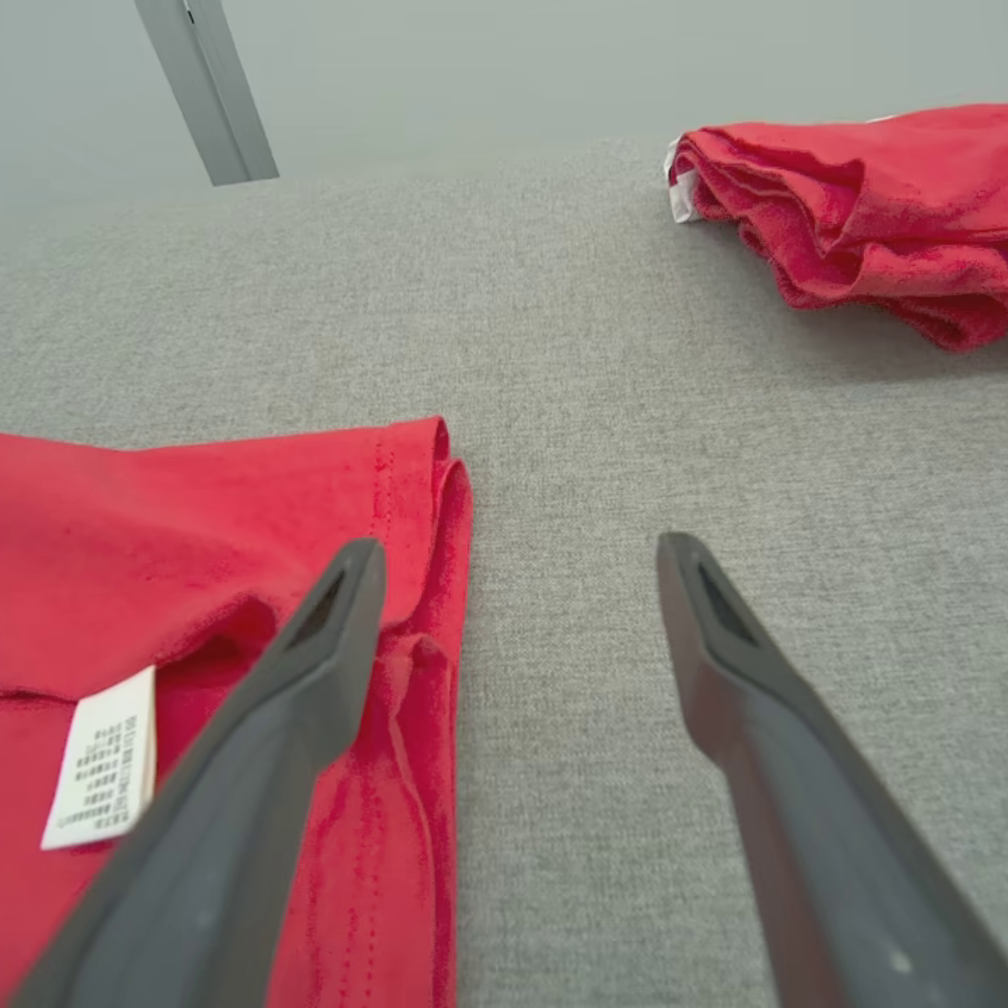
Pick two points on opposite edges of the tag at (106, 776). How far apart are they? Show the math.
Physical size: about 3.5 cm
Opposite edges: (90, 843), (132, 676)
Size in pixels = sqrt((132 - 90)^2 + (843 - 676)^2) = 172 px
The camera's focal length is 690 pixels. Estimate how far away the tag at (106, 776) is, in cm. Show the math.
Depth = focal length * physical size / size in pixels = 690 * 3.5 / 172 = 14.0 cm
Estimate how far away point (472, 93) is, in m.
0.631
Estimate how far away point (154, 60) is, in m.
0.620
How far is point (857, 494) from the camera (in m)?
0.186
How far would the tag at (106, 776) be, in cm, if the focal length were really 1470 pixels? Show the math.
Depth = focal length * physical size / size in pixels = 1470 * 3.5 / 172 = 29.9 cm
